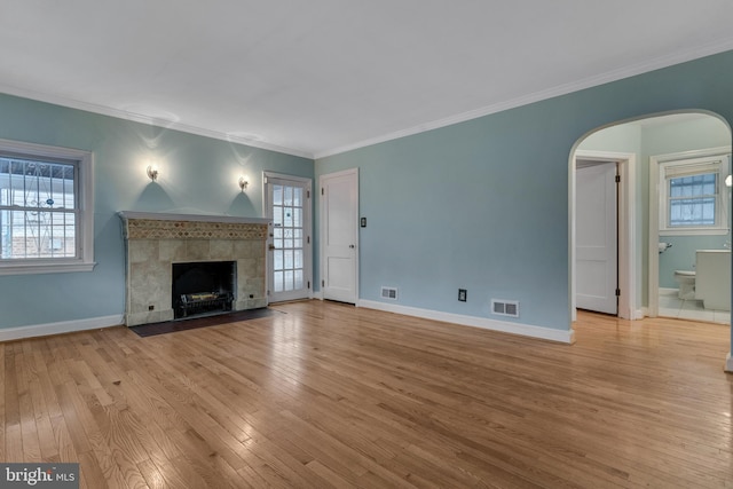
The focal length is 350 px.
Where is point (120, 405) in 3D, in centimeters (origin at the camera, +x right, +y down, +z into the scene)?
(-157, 103, 220)

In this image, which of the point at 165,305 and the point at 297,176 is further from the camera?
the point at 297,176

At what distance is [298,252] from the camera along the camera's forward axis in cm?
615

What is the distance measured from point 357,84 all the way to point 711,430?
3.66 meters

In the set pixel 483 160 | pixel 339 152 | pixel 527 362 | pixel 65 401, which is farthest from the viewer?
pixel 339 152

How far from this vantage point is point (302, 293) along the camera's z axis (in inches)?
244

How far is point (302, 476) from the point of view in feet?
5.03

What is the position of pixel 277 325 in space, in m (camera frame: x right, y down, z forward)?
(-1.11, 1.02, 4.33)

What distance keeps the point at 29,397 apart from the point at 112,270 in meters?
2.18

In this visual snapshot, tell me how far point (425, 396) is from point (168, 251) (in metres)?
3.82

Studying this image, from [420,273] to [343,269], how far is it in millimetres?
1583

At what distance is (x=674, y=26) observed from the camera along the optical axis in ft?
8.29

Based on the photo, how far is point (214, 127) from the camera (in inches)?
191

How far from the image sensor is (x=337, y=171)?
5.91 metres

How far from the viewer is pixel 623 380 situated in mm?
2600

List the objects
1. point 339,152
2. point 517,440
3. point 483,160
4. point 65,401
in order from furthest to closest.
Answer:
point 339,152
point 483,160
point 65,401
point 517,440

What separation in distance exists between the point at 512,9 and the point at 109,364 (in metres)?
4.16

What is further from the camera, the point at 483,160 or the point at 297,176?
the point at 297,176

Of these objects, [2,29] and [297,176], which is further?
[297,176]

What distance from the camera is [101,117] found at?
4.12 metres

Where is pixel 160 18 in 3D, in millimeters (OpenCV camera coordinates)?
(-1437, -1577, 2416)

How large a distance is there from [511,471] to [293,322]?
132 inches

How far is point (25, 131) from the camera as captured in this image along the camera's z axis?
3.66m
